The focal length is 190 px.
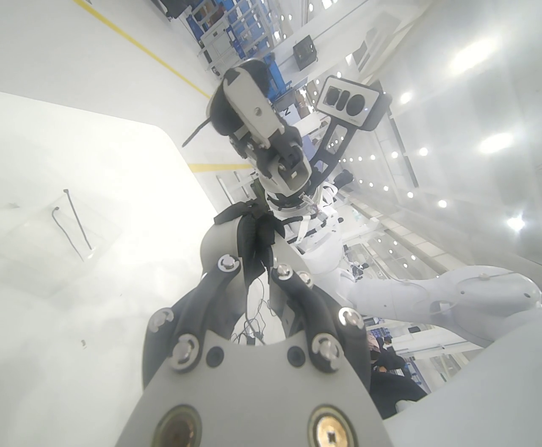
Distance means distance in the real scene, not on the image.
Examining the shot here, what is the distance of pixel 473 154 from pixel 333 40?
4.542m

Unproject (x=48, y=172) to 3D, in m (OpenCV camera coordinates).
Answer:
(-0.348, -0.081, 0.310)

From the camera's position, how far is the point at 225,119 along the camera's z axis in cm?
14.5

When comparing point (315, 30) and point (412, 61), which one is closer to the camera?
point (412, 61)

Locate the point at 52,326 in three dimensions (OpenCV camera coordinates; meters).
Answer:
(-0.265, 0.134, 0.241)

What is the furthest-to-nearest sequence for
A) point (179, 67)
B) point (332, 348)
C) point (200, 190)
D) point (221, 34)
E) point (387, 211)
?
point (387, 211), point (221, 34), point (179, 67), point (200, 190), point (332, 348)

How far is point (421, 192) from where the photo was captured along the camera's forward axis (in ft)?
17.911

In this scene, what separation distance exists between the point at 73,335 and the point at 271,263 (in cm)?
32.5

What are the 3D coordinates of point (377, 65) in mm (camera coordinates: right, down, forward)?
(3252, -4368, 5271)

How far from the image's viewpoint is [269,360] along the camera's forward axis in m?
0.056

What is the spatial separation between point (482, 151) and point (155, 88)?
6133mm

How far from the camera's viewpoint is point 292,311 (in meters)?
0.079

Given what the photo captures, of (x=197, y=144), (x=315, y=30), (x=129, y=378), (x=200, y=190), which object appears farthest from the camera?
(x=315, y=30)

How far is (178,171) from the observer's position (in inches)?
24.52

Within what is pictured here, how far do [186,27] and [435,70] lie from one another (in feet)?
18.556

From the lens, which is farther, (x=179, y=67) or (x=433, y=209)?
(x=433, y=209)

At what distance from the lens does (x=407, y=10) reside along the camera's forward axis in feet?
14.083

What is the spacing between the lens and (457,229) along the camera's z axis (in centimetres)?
495.1

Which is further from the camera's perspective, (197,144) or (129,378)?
(197,144)

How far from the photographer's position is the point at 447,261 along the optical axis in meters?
5.109

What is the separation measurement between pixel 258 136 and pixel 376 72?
7556mm

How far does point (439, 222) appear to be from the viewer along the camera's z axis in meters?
5.327

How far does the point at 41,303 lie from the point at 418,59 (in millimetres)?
7039
